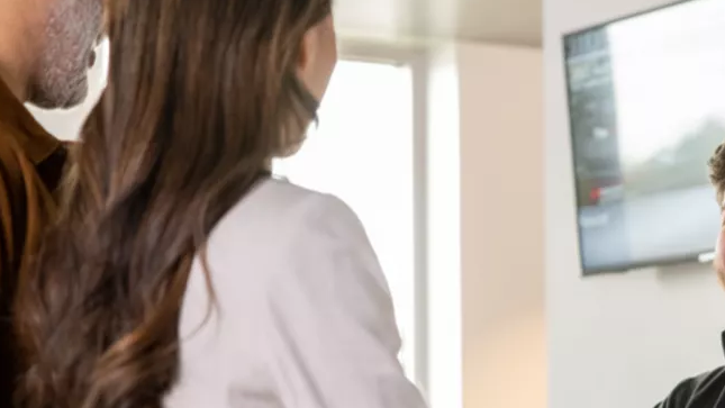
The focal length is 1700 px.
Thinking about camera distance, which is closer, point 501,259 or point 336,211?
point 336,211

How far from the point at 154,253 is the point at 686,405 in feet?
4.62

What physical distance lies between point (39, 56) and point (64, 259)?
40 centimetres

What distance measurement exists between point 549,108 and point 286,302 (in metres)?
3.94

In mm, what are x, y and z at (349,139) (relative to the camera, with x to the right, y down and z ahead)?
(-60, -290, 7756)

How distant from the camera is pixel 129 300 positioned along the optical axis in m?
1.29

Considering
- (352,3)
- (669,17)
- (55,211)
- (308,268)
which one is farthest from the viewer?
(352,3)

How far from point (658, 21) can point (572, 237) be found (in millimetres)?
752

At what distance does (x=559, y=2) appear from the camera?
16.7 ft

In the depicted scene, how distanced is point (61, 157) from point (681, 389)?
124cm

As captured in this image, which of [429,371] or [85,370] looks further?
[429,371]

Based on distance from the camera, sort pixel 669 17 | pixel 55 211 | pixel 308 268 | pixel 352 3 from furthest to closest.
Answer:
pixel 352 3
pixel 669 17
pixel 55 211
pixel 308 268

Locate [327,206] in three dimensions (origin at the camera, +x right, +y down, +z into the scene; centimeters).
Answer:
(-3, 0, 129)

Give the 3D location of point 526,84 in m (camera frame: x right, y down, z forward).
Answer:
(0.73, -0.53, 7.57)

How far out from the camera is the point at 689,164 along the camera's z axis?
4.47m

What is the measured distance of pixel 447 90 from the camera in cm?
754

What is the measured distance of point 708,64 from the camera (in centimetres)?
441

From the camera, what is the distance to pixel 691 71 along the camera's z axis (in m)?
4.47

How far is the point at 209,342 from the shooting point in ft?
4.18

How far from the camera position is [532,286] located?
24.5 feet

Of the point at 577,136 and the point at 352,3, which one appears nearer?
the point at 577,136

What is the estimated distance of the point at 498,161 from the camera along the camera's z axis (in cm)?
749

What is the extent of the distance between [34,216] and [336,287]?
37 centimetres
